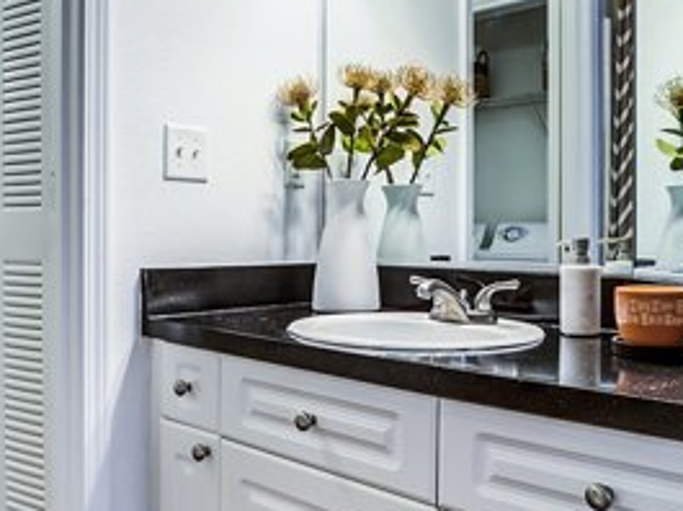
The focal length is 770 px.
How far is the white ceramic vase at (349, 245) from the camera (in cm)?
164.0
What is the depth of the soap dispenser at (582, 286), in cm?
130.1
